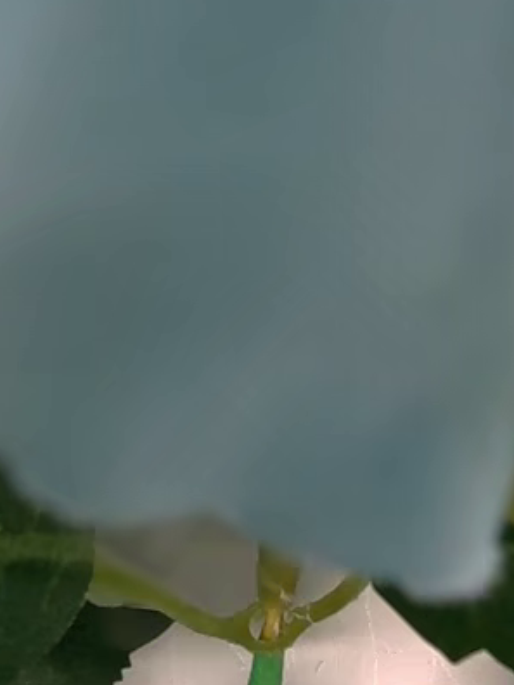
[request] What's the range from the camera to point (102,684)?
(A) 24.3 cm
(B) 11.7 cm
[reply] (B)
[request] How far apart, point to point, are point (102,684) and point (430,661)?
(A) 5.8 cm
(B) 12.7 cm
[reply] (A)
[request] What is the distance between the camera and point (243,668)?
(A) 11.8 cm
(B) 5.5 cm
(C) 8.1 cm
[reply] (A)
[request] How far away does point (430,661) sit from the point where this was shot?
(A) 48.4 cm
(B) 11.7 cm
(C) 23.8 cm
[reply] (B)
